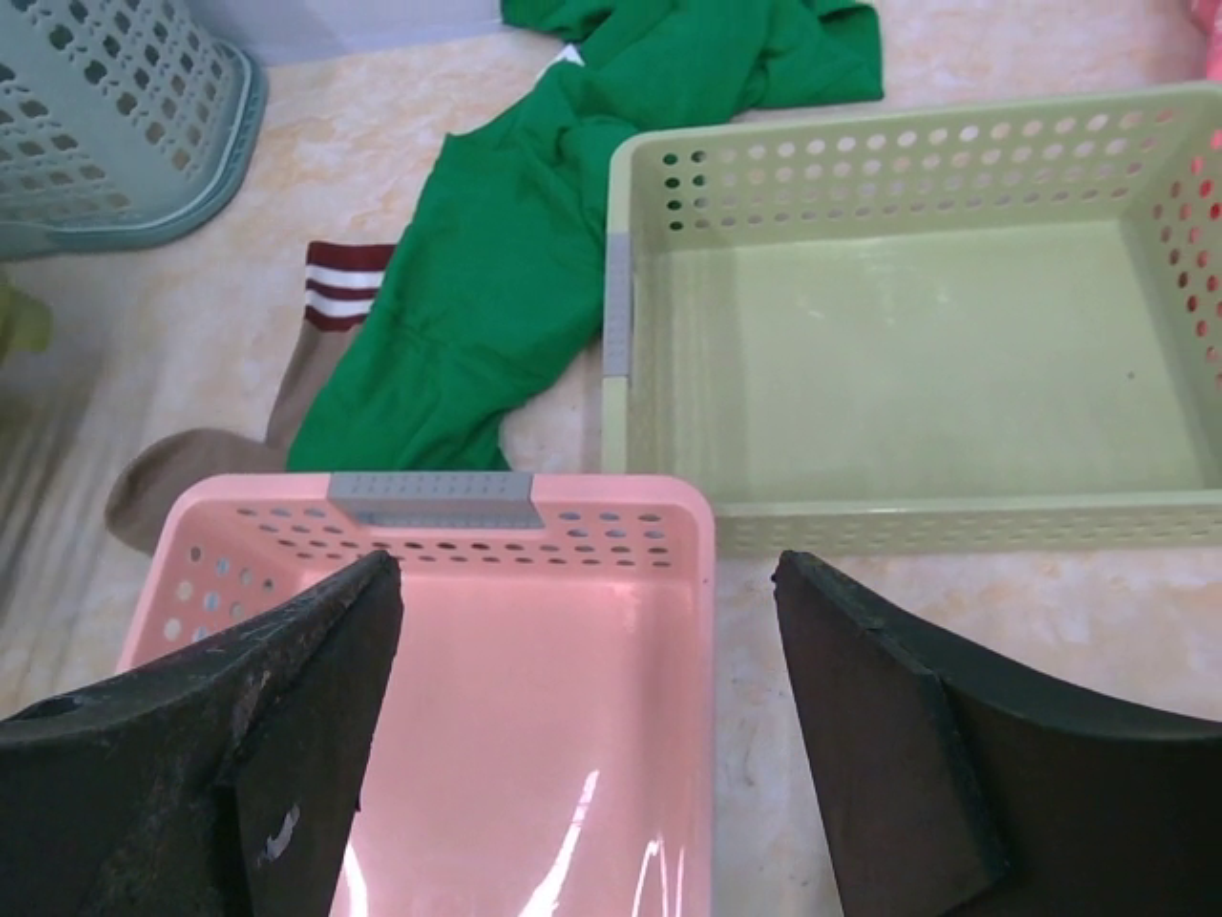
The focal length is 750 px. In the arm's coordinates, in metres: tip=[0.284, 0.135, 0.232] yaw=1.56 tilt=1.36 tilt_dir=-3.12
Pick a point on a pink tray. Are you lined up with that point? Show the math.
Pink tray: pixel (541, 772)
Going straight down, the gripper lands at: (671, 719)
Gap right in the picture ≈ -0.056 m
Gap up in the picture ≈ -0.020 m
Picture right, in the arm's axes = (cos(yaw), sin(yaw)) = (cos(1.56), sin(1.56)) = (0.011, 1.000)
Picture up, in the arm's axes = (-sin(yaw), cos(yaw)) = (-1.000, 0.011)
Move = gap right · picture right + gap up · picture up = -0.056 · (0.011, 1.000) + (-0.020) · (-1.000, 0.011) = (0.019, -0.056) m
Goal = tip + move = (0.284, 0.135) + (0.019, -0.056) = (0.303, 0.079) m
Length of the move = √(0.019² + (-0.056)²) = 0.059 m
Lined up (within 0.02 m)? 0.059 ≥ 0.02, so no
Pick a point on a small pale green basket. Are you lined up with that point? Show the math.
Small pale green basket: pixel (905, 333)
Going straight down, the gripper lands at: (671, 719)
Gap right in the picture ≈ 0.133 m
Gap up in the picture ≈ 0.197 m
Picture right, in the arm's axes = (cos(yaw), sin(yaw)) = (cos(1.56), sin(1.56)) = (0.011, 1.000)
Picture up, in the arm's axes = (-sin(yaw), cos(yaw)) = (-1.000, 0.011)
Move = gap right · picture right + gap up · picture up = 0.133 · (0.011, 1.000) + 0.197 · (-1.000, 0.011) = (-0.196, 0.135) m
Goal = tip + move = (0.284, 0.135) + (-0.196, 0.135) = (0.088, 0.270) m
Length of the move = √((-0.196)² + 0.135²) = 0.238 m
Lined up (within 0.02 m)? 0.238 ≥ 0.02, so no
